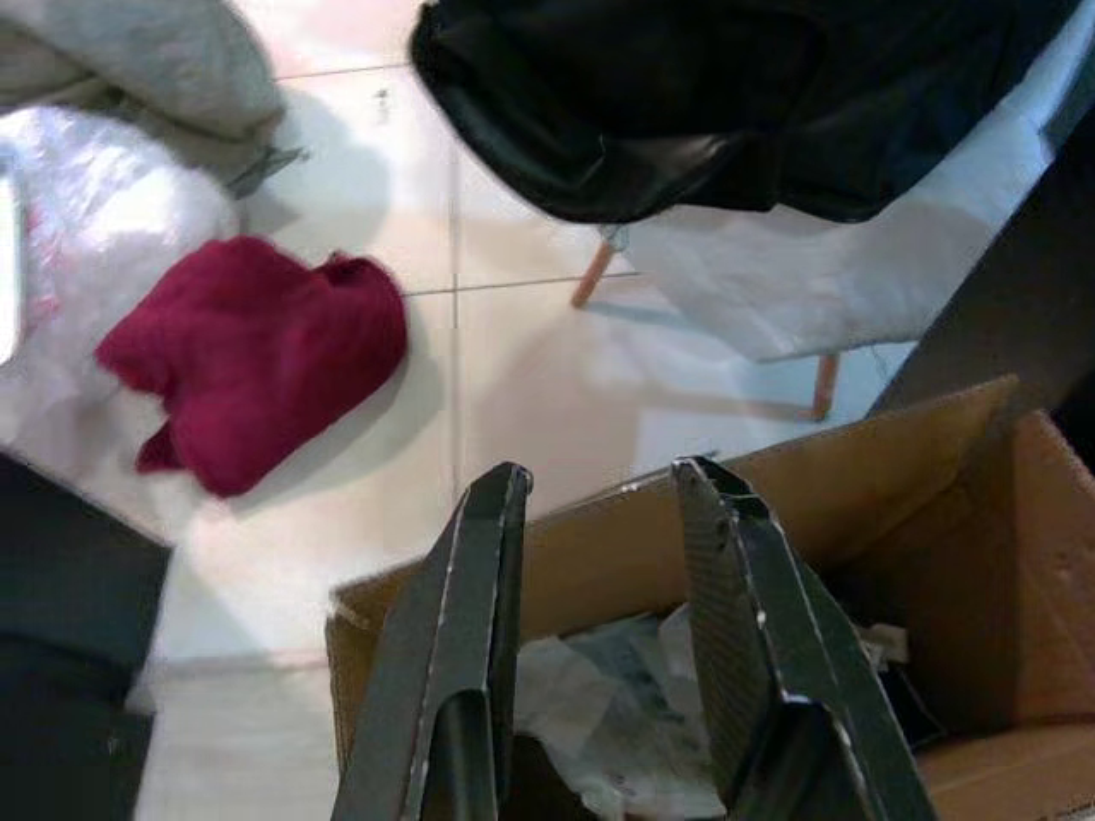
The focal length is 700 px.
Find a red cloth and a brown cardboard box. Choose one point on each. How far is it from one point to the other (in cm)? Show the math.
Red cloth: pixel (257, 346), depth ≈ 81.8 cm
Brown cardboard box: pixel (952, 534), depth ≈ 51.9 cm
Difference in the image plane ≈ 67.3 cm
Depth difference = 81.8 - 51.9 = 29.9 cm
Straight-line distance = √(difference in the image plane² + depth difference²) = √(67.3² + 29.9²) = 73.6 cm
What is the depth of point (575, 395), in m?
0.935
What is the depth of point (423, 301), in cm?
102.0
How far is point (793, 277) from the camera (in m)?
0.653
